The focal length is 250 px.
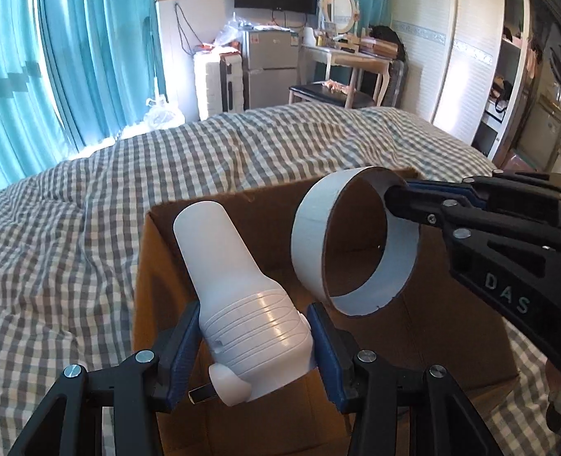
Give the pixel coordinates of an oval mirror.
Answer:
(340, 4)

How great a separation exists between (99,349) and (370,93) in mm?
2764

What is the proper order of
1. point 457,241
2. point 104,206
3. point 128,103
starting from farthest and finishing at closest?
1. point 128,103
2. point 104,206
3. point 457,241

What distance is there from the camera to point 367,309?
0.494 feet

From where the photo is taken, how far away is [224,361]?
81 millimetres

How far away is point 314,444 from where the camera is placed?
0.148 metres

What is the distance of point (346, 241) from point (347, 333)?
16.9cm

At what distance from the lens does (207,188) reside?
320mm

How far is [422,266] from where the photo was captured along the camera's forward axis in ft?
0.646

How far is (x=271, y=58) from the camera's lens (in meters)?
1.520

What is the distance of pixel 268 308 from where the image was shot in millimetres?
90

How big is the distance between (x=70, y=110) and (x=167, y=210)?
2.149 m

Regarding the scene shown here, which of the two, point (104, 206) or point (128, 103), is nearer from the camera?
point (104, 206)

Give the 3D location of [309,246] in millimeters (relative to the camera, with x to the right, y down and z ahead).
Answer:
(14, 8, 119)

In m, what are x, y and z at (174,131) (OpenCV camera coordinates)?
(-0.194, -0.185, 0.422)

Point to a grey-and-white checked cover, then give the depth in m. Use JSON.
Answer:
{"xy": [57, 230], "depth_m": 0.249}

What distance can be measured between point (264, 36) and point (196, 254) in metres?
1.852

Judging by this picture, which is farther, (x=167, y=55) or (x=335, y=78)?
(x=335, y=78)

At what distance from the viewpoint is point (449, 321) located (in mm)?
163

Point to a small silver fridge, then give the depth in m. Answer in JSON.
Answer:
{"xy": [270, 69], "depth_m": 1.575}

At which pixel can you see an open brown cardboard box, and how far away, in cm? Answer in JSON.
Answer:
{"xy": [149, 274], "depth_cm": 13.8}
